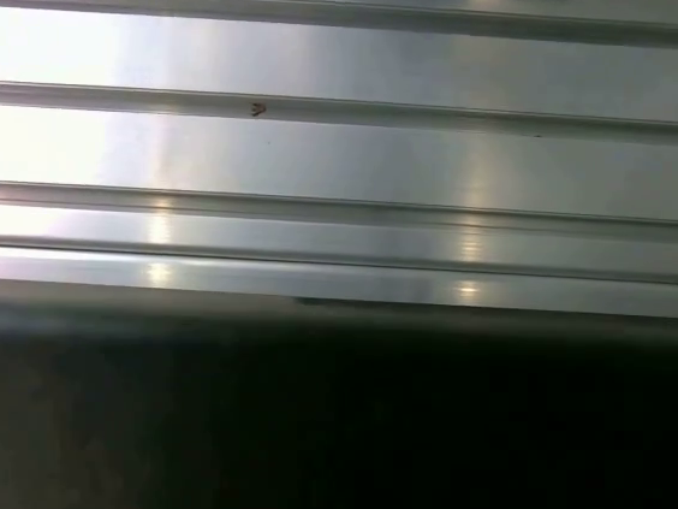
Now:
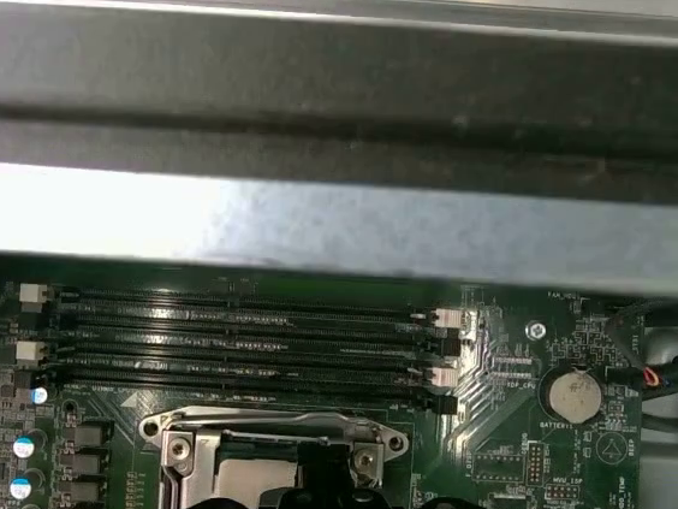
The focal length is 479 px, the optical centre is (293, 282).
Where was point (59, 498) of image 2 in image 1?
out of view
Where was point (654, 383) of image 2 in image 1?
out of view
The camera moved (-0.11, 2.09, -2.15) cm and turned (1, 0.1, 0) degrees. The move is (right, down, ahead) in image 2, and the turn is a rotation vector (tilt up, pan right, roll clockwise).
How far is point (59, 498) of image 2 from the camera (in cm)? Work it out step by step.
In image 1: out of view, so can't triangulate
Depth by eye ≈ 18.0 cm
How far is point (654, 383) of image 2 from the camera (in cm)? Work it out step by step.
In image 1: out of view, so can't triangulate
Depth by eye ≈ 16.4 cm
